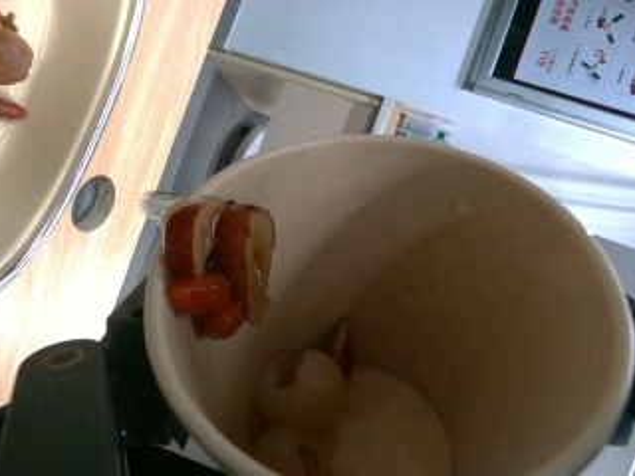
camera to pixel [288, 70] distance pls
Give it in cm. 147.0 cm
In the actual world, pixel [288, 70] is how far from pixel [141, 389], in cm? 152.1 cm
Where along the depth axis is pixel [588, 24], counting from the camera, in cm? 130.8 cm
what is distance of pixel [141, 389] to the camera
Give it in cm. 7.3 cm
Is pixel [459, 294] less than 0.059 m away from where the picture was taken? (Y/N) N
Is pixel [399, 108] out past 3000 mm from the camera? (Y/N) N
